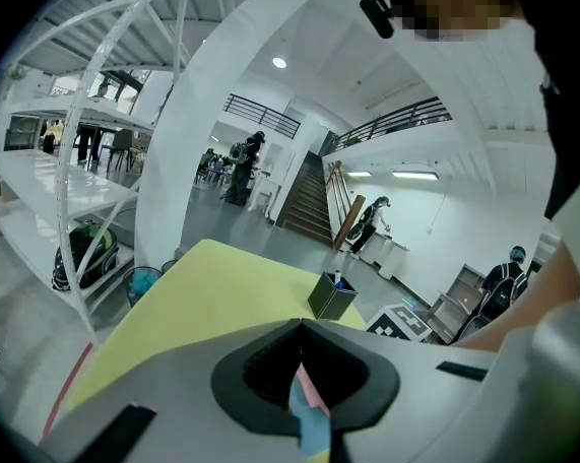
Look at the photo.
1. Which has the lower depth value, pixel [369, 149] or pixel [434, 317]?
pixel [434, 317]
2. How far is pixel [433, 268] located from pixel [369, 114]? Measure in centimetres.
542
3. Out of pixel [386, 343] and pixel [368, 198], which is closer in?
pixel [386, 343]
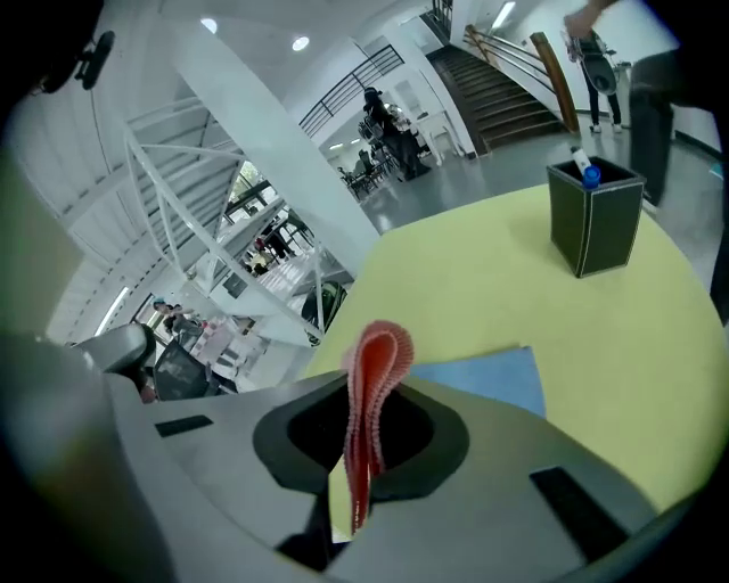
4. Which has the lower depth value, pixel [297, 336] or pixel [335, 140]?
pixel [297, 336]
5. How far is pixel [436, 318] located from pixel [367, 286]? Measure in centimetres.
19
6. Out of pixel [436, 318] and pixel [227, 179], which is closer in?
pixel [436, 318]
